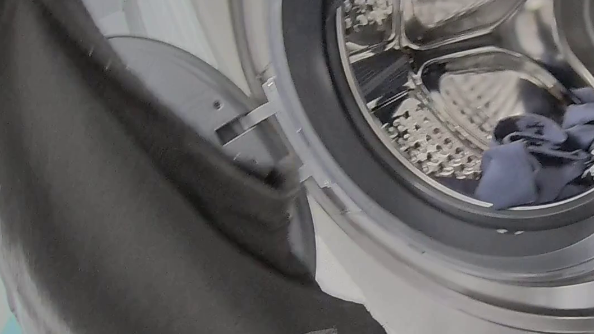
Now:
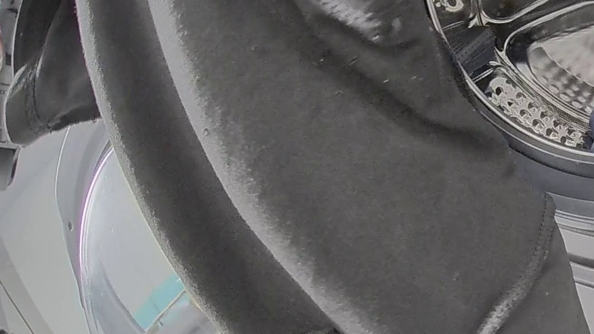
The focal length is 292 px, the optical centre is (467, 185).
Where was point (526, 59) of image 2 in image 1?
[438, 87]
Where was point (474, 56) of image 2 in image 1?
[388, 80]
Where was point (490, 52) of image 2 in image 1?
[406, 76]
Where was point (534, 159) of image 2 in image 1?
[419, 197]
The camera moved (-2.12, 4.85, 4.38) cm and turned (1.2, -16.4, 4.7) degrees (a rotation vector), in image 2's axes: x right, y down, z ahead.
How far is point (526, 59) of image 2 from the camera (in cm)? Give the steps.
Same point in image 1: (438, 87)
Lens distortion: too large to triangulate
Depth by eye ≈ 48.9 cm
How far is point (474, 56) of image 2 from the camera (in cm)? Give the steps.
Same point in image 1: (388, 80)
Lens distortion: too large to triangulate
Depth by eye ≈ 43.2 cm
